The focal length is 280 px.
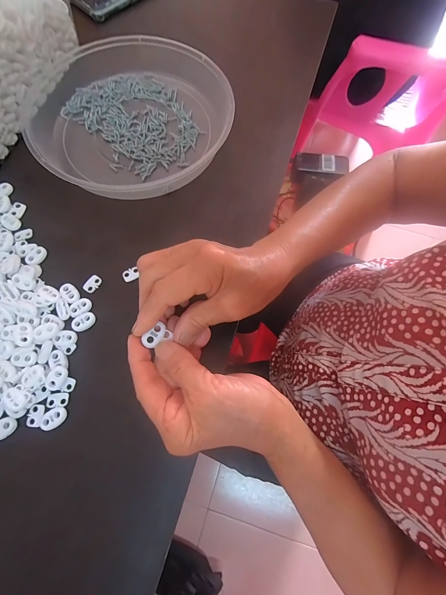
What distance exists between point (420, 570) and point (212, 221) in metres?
0.36

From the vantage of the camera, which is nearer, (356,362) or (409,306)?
(409,306)

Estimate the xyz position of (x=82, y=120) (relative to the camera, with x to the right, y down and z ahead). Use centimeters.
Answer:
(-18.0, -22.7, 35.5)

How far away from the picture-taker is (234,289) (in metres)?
0.20

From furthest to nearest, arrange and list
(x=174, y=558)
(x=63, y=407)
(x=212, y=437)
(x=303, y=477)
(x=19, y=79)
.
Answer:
(x=174, y=558) → (x=19, y=79) → (x=63, y=407) → (x=303, y=477) → (x=212, y=437)

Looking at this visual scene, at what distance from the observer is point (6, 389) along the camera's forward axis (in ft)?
0.80

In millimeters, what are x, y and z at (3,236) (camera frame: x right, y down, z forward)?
(-235, -65, 297)

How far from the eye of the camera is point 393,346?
226 millimetres

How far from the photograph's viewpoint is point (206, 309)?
21.4cm

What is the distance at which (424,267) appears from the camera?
9.00 inches

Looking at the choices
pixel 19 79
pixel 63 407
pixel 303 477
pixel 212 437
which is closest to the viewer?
pixel 212 437

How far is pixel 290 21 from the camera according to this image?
413 millimetres

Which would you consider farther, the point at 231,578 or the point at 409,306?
the point at 231,578

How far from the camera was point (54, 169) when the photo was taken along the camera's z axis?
28.8cm

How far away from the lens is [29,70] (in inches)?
12.95

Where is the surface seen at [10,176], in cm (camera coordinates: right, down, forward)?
(-25.0, -14.2, 32.6)

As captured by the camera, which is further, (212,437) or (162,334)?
(162,334)

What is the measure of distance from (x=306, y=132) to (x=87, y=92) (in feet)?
2.67

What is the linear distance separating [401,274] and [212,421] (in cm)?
20.4

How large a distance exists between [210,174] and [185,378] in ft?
0.81

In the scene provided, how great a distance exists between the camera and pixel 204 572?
0.77m

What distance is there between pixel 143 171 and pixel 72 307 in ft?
0.59

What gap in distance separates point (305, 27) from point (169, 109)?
0.25 metres
